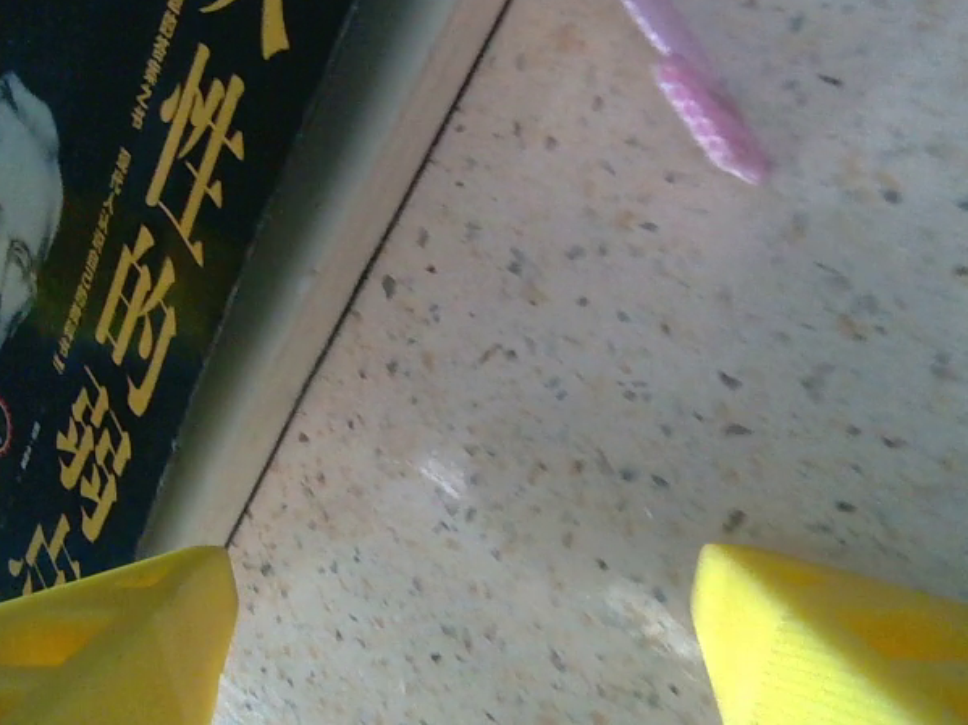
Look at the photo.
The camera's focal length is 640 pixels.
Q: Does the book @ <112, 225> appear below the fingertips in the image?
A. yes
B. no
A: B
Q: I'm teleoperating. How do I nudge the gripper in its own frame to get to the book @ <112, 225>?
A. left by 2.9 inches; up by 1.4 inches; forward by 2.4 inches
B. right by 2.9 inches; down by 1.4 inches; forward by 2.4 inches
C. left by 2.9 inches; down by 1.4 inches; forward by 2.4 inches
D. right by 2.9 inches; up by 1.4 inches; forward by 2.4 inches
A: A
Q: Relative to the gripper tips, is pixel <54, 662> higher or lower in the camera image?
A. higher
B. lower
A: B
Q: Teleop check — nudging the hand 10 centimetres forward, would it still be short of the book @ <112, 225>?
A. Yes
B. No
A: B
